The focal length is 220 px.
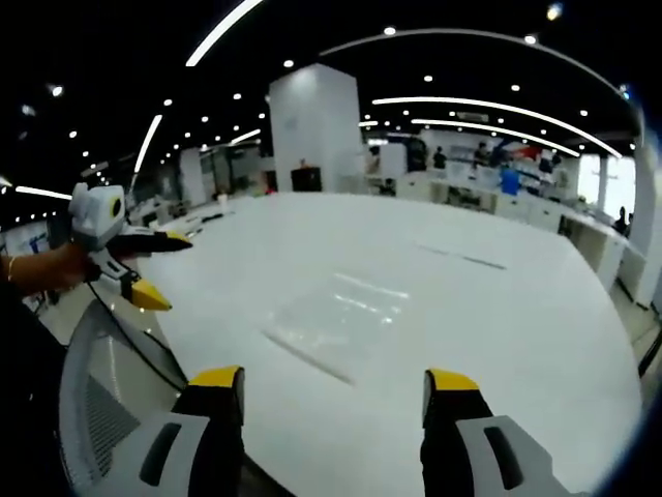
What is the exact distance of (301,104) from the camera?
7.653 ft

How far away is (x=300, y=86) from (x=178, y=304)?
121.13 inches

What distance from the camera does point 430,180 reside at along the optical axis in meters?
2.136

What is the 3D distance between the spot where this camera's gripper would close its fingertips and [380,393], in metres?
0.138

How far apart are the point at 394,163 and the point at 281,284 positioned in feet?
7.712

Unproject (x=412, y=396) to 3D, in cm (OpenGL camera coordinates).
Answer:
(9.2, -15.3, -20.8)

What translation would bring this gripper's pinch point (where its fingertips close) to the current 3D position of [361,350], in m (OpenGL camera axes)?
(0.028, -0.063, -0.154)

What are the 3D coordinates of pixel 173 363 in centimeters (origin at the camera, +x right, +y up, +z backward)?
(-24.9, -15.7, -24.9)

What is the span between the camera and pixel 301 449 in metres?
0.159

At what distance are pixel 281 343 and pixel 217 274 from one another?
30.7cm

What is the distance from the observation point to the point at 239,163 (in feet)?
13.999

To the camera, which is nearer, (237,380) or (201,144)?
(237,380)

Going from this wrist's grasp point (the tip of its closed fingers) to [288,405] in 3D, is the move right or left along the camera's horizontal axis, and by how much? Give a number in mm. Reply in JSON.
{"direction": "left", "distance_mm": 62}

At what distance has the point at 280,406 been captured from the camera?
0.208 metres

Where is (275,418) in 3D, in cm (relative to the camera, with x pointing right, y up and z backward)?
(-6.3, -17.2, -19.3)

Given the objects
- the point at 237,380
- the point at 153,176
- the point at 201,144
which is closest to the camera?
the point at 237,380

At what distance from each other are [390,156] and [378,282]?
91.51 inches

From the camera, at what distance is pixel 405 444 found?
0.507ft

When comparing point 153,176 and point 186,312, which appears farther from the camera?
point 153,176

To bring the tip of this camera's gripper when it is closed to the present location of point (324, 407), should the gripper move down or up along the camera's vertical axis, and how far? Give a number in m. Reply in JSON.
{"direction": "down", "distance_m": 0.105}

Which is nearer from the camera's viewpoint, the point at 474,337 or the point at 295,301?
the point at 474,337

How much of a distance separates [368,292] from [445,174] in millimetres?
2349

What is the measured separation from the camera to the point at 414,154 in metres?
3.955

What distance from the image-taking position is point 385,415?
0.190 meters

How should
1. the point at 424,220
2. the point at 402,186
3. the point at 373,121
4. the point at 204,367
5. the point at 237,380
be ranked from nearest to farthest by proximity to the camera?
the point at 237,380 < the point at 204,367 < the point at 424,220 < the point at 402,186 < the point at 373,121

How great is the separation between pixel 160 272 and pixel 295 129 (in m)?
2.723

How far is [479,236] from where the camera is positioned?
2.017ft
